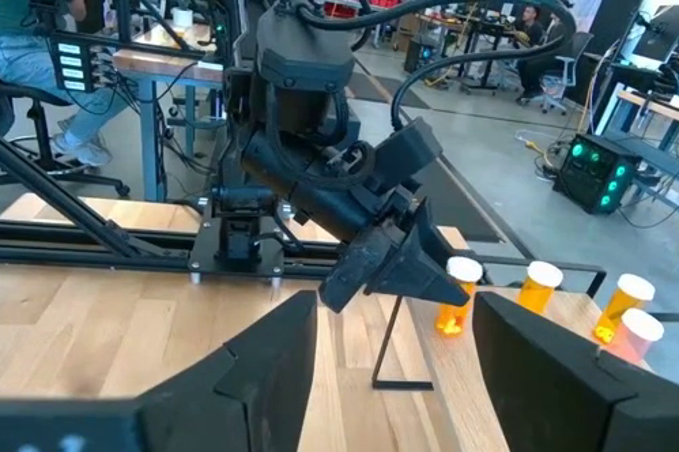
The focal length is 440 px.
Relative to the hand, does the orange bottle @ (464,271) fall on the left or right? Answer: right
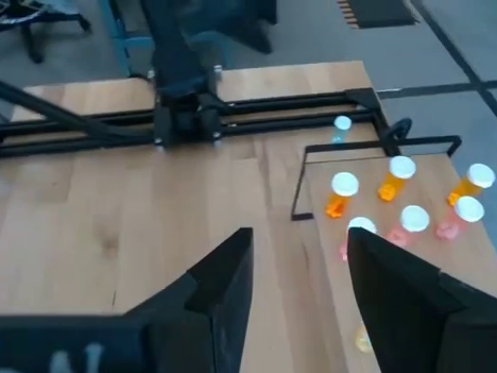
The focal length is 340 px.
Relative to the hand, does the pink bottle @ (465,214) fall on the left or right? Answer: right
